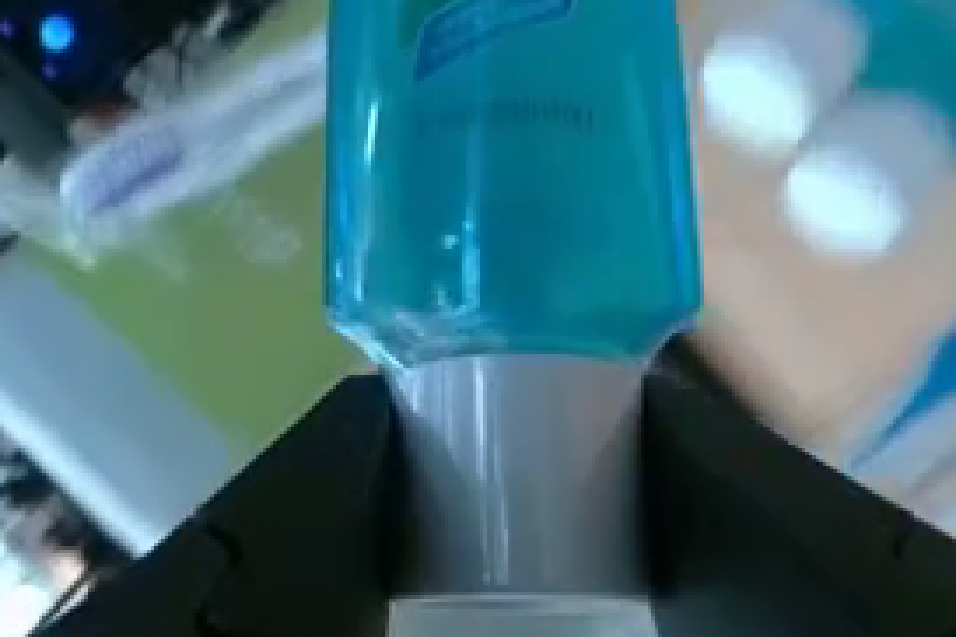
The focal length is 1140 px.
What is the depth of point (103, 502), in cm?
28.3
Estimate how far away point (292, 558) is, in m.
0.071
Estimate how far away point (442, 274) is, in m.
0.102
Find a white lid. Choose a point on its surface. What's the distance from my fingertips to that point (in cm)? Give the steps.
Where the fingertips would meet: pixel (509, 416), depth: about 11.0 cm
White lid: pixel (873, 166), depth: about 19.2 cm
Ahead = object depth - fingertip depth = 19.2 - 11.0 = 8.2 cm
Right of the fingertips: about 7.0 cm
Down from the fingertips: about -2.8 cm
Total distance = sqrt(ahead^2 + right^2 + down^2) = sqrt(8.2^2 + 7.0^2 + (-2.8)^2) = 11.1 cm
